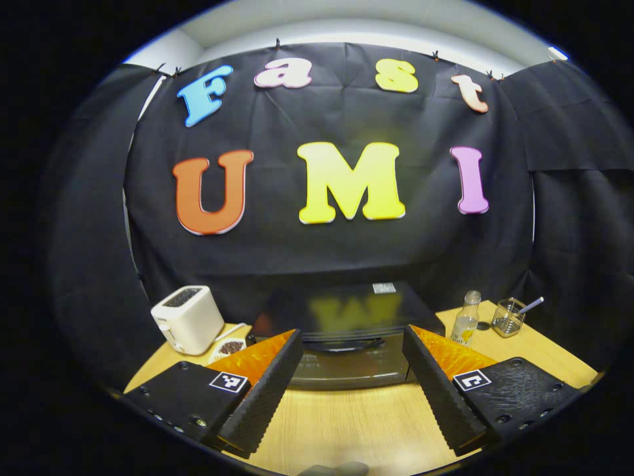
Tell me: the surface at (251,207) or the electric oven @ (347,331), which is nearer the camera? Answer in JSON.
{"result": "electric oven @ (347,331)"}
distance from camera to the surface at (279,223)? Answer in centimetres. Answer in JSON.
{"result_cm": 62.7}
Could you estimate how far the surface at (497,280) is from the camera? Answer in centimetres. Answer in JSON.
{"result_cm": 62.1}
